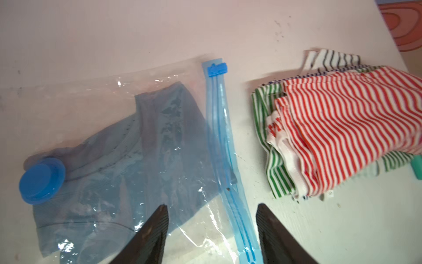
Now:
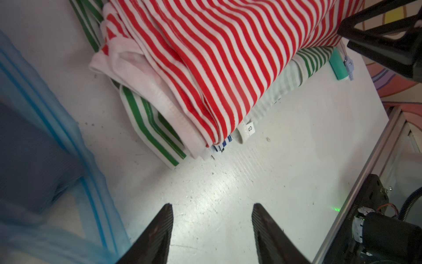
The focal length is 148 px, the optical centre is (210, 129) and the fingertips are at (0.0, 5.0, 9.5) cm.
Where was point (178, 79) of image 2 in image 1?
[305, 157]
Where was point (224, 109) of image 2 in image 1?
[325, 179]
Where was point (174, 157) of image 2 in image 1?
[280, 192]
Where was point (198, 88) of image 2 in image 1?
[315, 164]
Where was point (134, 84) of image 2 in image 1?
[284, 153]
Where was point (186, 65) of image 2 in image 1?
[310, 151]
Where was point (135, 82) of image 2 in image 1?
[284, 152]
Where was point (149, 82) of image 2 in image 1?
[290, 154]
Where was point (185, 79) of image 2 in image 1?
[308, 158]
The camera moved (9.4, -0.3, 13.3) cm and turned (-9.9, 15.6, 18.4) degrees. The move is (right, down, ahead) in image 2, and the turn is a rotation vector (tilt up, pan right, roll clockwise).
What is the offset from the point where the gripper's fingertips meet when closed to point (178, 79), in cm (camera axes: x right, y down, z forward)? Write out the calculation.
In image 1: (305, 157)
Lens distortion: small
Without the rotation = (305, 157) rotated by (9.9, -15.6, -18.4) degrees = (255, 108)
Parallax in x = 255 − 178 = 77 px
Pixels from centre = 255 − 210 = 45 px
Depth = (focal length × move right − pixels from centre × move ahead) / parallax = (148 × 9.4 − 45 × 13.3) / 77 = (1391.2 − 598.5) / 77 = 792.7 / 77 = 10.3 cm
Right of the camera ≈ -2.3 cm
Down from the camera ≈ -3.3 cm
Offset = (right, down, depth) − fingertips = (-2.3, -3.3, 10.3) − (0.0, 5.0, 9.5) = (-2.3, -8.3, 0.8) cm
Between the fingers? no
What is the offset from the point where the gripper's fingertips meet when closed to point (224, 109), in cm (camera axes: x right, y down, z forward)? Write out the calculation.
In image 1: (325, 179)
Lens distortion: small
Without the rotation = (325, 179) rotated by (9.9, -15.6, -18.4) degrees = (273, 121)
Parallax in x = 273 − 224 = 49 px
Pixels from centre = 273 − 210 = 63 px
Depth = (focal length × move right − pixels from centre × move ahead) / parallax = (148 × 9.4 − 63 × 13.3) / 49 = (1391.2 − 837.9) / 49 = 553.3 / 49 = 11.3 cm
Right of the camera = (x − centre x) × depth / focal length = (224 − 210) × 11.3 / 148 = 1.1 cm
Down from the camera = (y − centre y) × depth / focal length = (109 − 129) × 11.3 / 148 = -1.5 cm
Offset = (right, down, depth) − fingertips = (1.1, -1.5, 11.3) − (0.0, 5.0, 9.5) = (1.1, -6.5, 1.8) cm
Between the fingers? no
